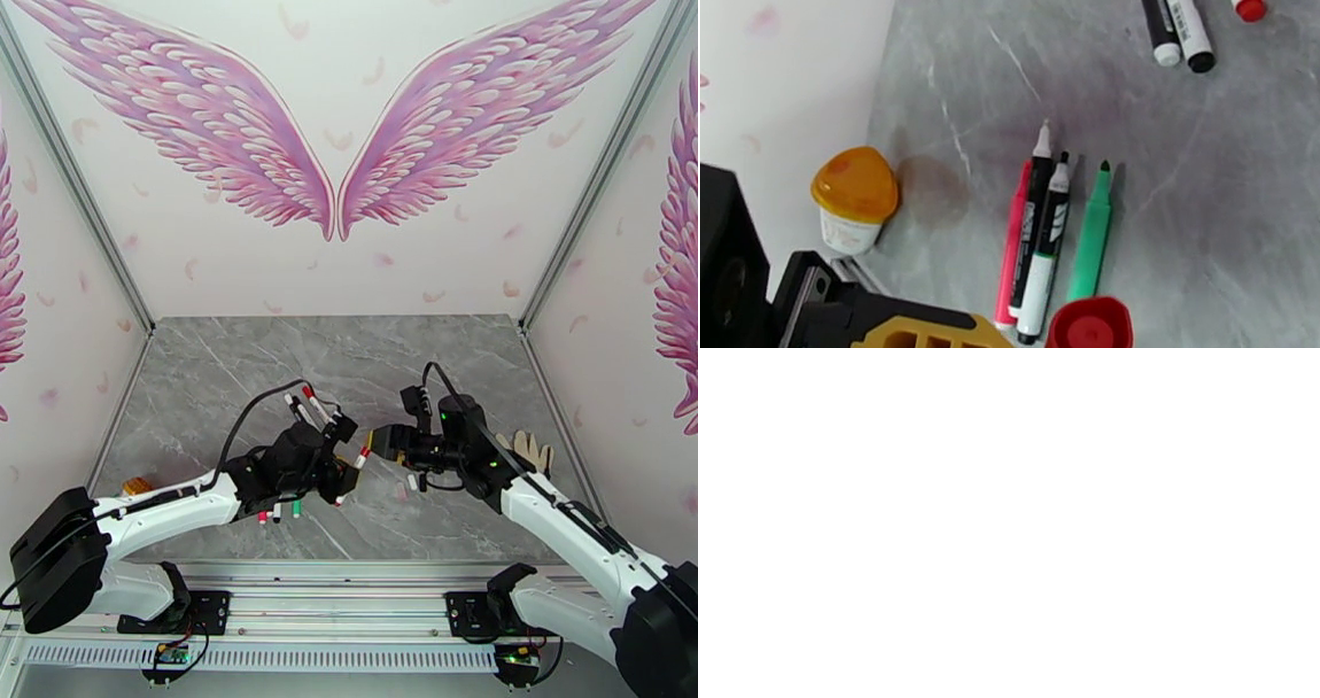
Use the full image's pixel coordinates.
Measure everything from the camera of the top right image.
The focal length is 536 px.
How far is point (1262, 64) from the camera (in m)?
0.242
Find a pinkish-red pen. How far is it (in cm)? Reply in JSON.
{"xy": [1014, 248], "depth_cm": 37.1}
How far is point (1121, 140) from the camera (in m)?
0.319
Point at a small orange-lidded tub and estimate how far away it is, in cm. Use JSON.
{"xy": [853, 196], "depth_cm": 54.2}
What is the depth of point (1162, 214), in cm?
28.6
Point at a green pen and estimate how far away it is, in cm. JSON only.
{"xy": [1091, 235], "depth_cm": 31.4}
